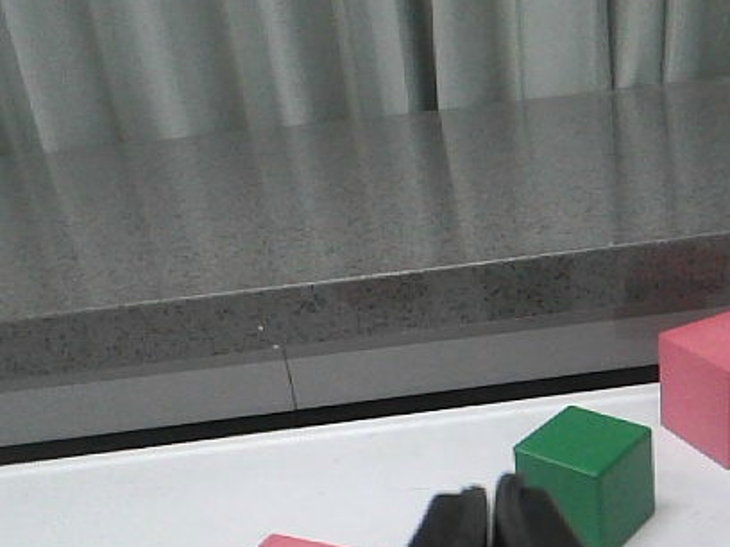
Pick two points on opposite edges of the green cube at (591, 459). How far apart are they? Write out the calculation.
True size ≈ 6.7 cm
Opposite edges: (553, 417), (647, 520)
Size in the image = √((647 − 553)² + (520 − 417)²) = 139 px
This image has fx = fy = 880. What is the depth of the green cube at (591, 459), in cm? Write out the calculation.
Depth = focal length × true size ÷ size in the image = 880 × 6.7 ÷ 139 = 42.4 cm
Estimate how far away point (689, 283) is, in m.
0.532
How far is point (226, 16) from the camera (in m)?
1.086
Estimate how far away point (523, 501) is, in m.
0.112
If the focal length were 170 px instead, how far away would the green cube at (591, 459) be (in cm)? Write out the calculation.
Depth = focal length × true size ÷ size in the image = 170 × 6.7 ÷ 139 = 8.2 cm
